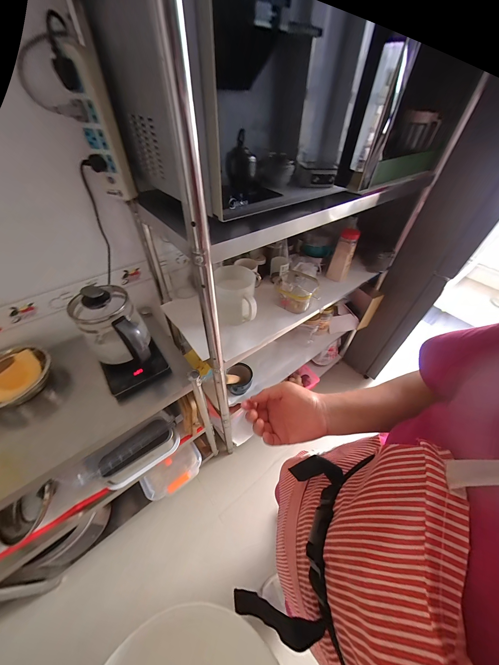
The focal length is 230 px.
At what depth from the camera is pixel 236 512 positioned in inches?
48.23

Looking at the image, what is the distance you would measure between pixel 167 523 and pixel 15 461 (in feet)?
2.707

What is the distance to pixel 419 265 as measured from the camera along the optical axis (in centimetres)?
112.9

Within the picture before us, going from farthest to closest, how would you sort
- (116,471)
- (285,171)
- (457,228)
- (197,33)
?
(285,171) > (457,228) > (116,471) > (197,33)

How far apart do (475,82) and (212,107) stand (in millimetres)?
1143

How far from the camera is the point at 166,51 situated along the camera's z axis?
0.832ft

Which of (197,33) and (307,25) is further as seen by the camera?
(307,25)

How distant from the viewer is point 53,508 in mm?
724

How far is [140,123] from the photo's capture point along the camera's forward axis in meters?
0.467

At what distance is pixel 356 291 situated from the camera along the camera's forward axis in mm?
1225

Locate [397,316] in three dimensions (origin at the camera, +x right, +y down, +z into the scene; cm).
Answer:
(83.4, -9.1, 131.0)

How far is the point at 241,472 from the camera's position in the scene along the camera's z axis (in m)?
1.259

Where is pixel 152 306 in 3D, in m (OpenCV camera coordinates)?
(-0.366, -0.097, 0.879)

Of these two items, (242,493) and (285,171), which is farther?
(285,171)

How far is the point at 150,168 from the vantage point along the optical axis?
20.18 inches

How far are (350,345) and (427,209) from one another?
2.943 ft

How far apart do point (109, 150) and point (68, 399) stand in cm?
70.5

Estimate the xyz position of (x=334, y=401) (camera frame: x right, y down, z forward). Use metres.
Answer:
(0.125, 0.101, 0.341)

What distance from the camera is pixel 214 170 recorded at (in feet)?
1.181

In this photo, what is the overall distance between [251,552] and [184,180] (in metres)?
1.588

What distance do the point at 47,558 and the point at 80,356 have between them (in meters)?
0.708

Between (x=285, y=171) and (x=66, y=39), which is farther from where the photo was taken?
(x=285, y=171)

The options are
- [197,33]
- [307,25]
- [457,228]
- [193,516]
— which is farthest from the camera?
[307,25]
